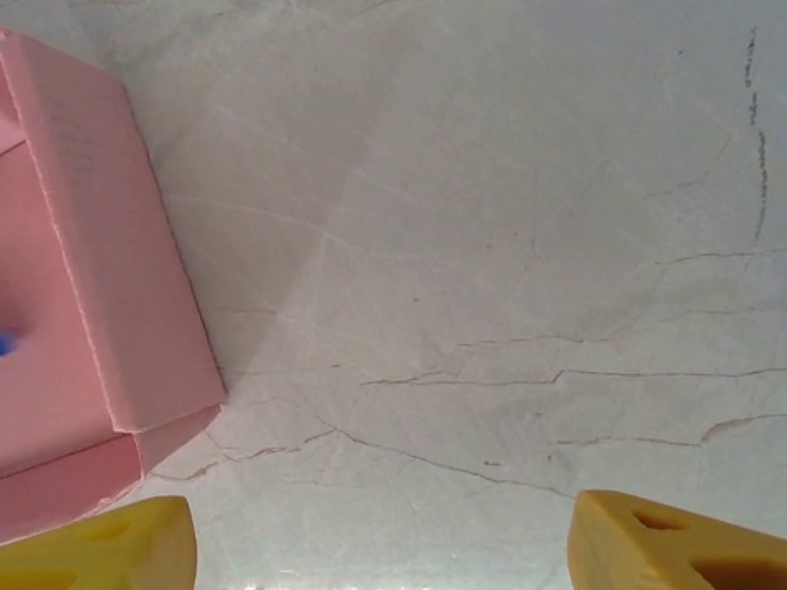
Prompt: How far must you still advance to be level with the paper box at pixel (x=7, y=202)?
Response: The paper box at pixel (x=7, y=202): 0.132 metres.

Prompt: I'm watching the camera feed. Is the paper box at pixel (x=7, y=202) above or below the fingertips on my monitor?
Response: The paper box at pixel (x=7, y=202) appears above the fingertips in the photo.

